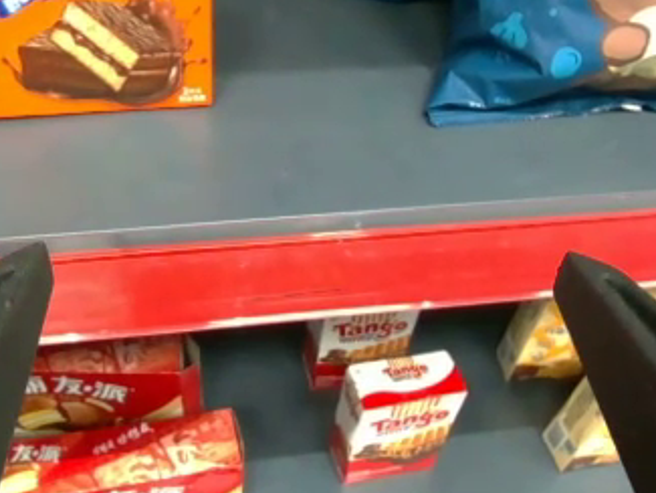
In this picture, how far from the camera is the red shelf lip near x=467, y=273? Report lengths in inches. roughly 13 in
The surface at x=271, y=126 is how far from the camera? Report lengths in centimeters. roughly 36 cm
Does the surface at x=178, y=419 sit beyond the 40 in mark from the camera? no
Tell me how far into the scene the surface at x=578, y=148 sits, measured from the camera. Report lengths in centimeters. roughly 37 cm
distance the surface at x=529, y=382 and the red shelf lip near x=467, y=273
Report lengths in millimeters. roughly 502 mm
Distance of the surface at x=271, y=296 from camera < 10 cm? no
